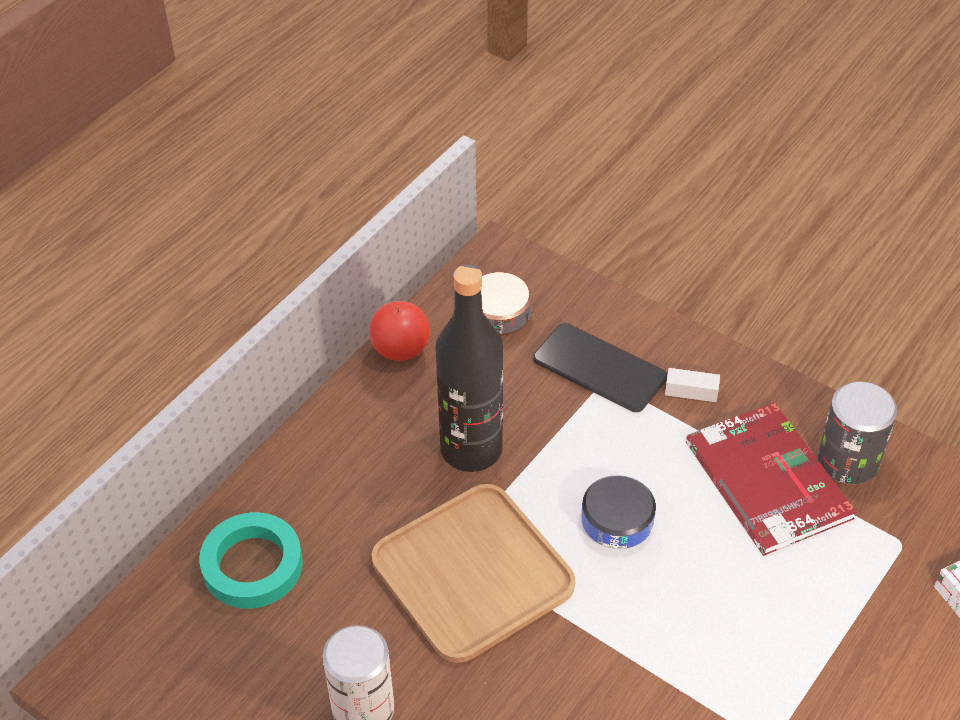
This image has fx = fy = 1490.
Based on this photo, what's the distance between the block @ (692, 385) and the can @ (618, 511)?
=> ~22cm
depth check: point (899, 388) vs the block @ (692, 385), which is farther
=> point (899, 388)
Let me know the depth of the tray @ (473, 572).
=> ~169cm
